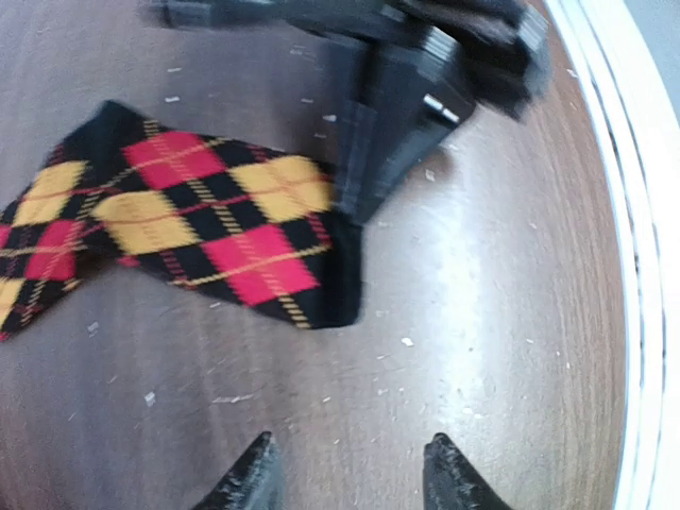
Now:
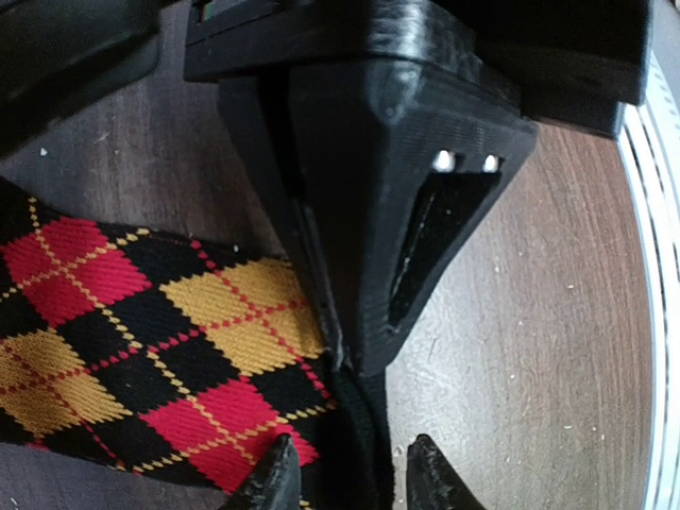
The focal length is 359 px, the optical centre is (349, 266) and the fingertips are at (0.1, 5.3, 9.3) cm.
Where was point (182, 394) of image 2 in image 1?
[229, 233]
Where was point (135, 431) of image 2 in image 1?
[193, 255]
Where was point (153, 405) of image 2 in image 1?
[209, 238]
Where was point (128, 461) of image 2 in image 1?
[182, 277]
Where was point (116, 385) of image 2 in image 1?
[188, 224]
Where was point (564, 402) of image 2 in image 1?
[525, 316]
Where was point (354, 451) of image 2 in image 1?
[340, 282]
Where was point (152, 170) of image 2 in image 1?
[244, 116]
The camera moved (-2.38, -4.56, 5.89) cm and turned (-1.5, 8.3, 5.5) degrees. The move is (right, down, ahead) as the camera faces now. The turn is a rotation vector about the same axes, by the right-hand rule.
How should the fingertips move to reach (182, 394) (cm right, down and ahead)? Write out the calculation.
Same point in image 1: (229, 233)
Lens distortion: too large to triangulate
Depth ~ 9.1 cm
Right of the camera ~ -4.8 cm
Down from the camera ~ 3.7 cm
From the fingertips = (right, down, depth) - fingertips = (-4.8, 3.7, 9.1) - (0.1, 5.3, 9.3) = (-4.9, -1.6, -0.2) cm
Would the fingertips close on that exact spot? maybe
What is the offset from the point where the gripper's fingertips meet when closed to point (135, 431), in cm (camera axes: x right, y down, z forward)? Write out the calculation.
Same point in image 1: (193, 255)
Lens distortion: too large to triangulate
Depth ~ 8.6 cm
Right of the camera ~ -6.3 cm
Down from the camera ~ 4.9 cm
From the fingertips = (right, down, depth) - fingertips = (-6.3, 4.9, 8.6) - (0.1, 5.3, 9.3) = (-6.4, -0.4, -0.7) cm
Would the fingertips close on that exact spot? no
